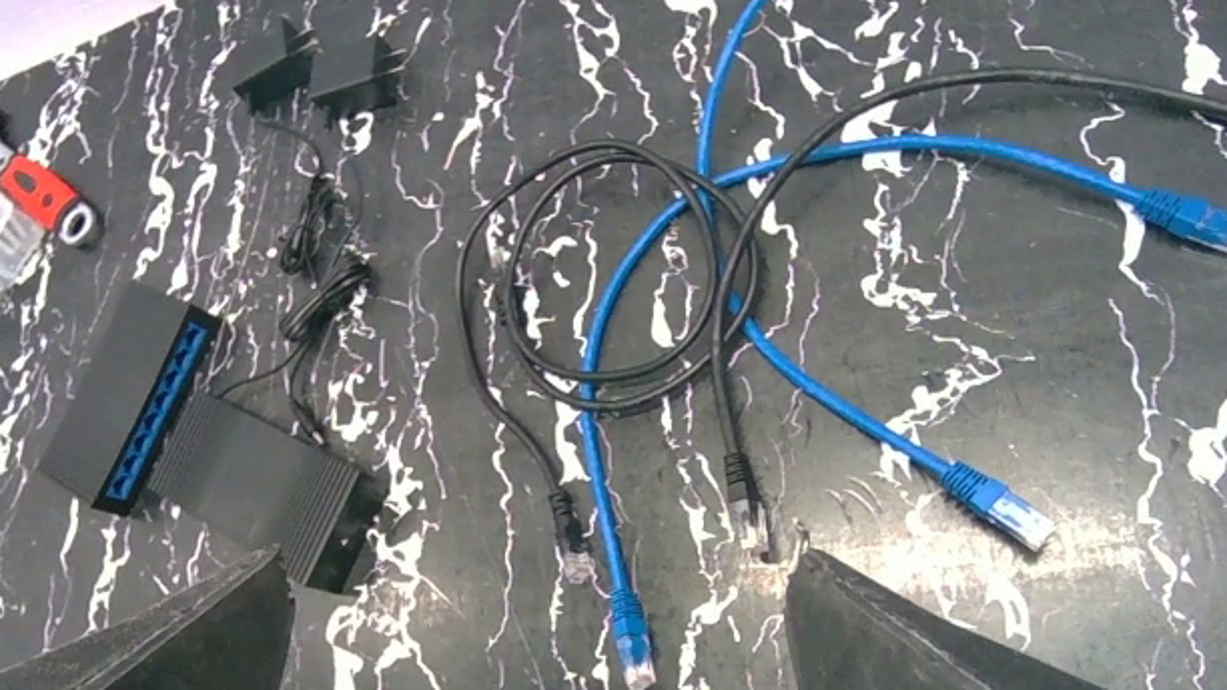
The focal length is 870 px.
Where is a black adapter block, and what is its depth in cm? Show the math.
Position in the image: (353, 85)
Endpoints: (311, 82), (399, 72)
Size in pixels = √((399 - 311)² + (82 - 72)²) = 89 px
Actual size ≈ 5.6 cm
Depth = focal length × actual size / size in pixels = 870 × 5.6 / 89 = 54.7 cm
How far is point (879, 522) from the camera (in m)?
0.360
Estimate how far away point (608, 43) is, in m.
0.484
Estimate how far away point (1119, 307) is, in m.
0.342
